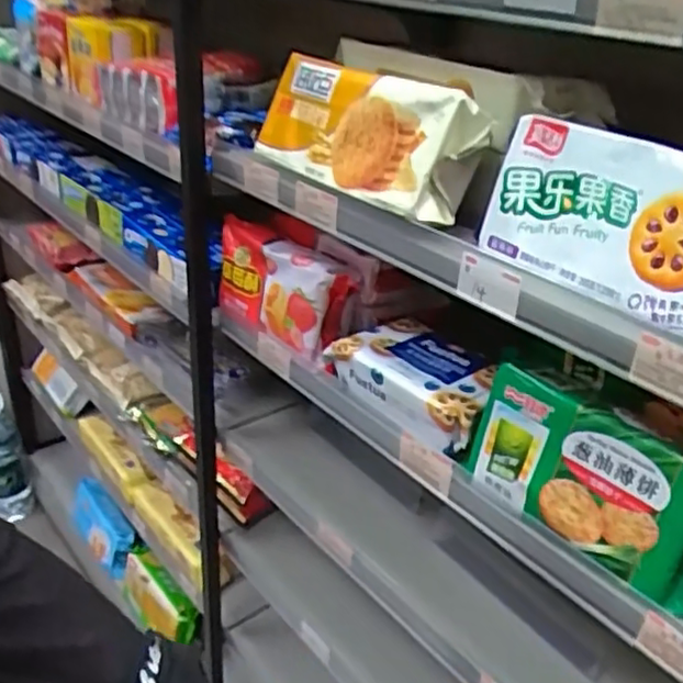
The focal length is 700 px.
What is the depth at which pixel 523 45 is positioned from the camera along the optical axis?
0.475 m

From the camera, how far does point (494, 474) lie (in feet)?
1.716

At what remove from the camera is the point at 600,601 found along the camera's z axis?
46.8 centimetres

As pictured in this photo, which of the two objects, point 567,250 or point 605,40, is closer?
point 605,40

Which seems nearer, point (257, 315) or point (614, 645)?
point (614, 645)

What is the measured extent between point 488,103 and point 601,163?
134 mm

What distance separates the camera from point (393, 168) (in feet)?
1.725

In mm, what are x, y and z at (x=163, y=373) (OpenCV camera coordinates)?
(-243, 44, 956)

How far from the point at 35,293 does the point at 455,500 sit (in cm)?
109.7

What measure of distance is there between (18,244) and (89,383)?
29.8 cm

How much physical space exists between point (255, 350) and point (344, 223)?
0.216 m

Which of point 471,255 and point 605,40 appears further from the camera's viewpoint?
point 471,255

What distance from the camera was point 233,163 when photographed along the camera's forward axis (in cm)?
65.9

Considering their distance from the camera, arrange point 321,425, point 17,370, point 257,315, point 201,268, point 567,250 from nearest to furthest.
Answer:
point 567,250, point 257,315, point 201,268, point 321,425, point 17,370

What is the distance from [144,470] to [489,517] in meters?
0.835

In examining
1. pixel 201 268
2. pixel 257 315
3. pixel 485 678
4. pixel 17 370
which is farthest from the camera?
pixel 17 370

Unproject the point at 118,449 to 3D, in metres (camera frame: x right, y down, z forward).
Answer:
(-0.402, 0.195, 1.263)

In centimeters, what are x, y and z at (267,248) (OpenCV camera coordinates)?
(-7.2, -8.9, 67.9)

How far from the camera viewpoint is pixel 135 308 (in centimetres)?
102.8

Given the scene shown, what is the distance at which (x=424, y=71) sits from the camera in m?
0.548

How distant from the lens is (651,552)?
0.447m

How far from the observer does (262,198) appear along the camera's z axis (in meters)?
0.634

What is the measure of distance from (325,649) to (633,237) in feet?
1.974
